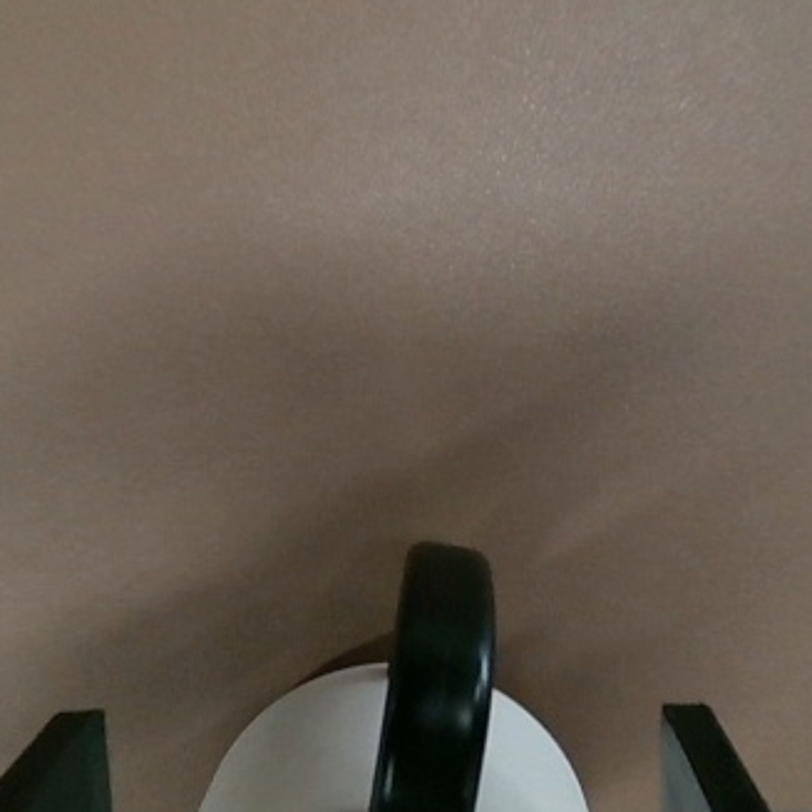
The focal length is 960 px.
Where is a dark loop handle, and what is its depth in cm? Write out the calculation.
Position in the image: (445, 644)
Edge pixels: (389, 687), (490, 702)
Apparent size = √((490 - 389)² + (702 - 687)²) = 102 px
Real size ≈ 1.6 cm
Depth = focal length · real size / apparent size = 960 · 1.6 / 102 = 15.1 cm
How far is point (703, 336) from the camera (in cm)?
21.8
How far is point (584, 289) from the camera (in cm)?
21.7
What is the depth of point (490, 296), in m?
0.22
